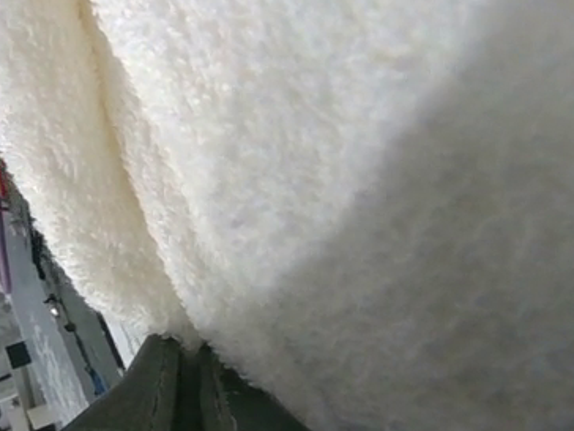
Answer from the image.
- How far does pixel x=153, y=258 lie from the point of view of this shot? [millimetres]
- 128 mm, roughly.
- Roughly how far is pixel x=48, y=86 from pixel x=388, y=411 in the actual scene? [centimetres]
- They're about 8.0 cm apart.
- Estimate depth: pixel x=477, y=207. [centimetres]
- Estimated at 7.3 cm.
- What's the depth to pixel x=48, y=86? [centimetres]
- Approximately 11.9 cm.
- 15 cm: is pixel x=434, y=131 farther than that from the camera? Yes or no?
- No
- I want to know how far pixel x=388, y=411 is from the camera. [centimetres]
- 9.2 cm, roughly.
